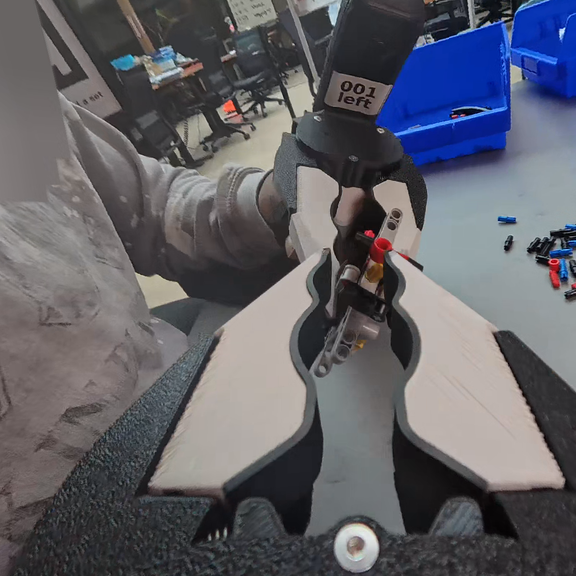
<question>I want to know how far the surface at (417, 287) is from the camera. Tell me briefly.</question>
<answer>Somewhere near 4 inches.</answer>
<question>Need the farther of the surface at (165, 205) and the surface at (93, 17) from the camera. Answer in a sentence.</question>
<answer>I'd go with the surface at (93, 17).</answer>
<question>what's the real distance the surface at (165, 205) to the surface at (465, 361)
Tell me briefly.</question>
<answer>Somewhere around 16 inches.</answer>
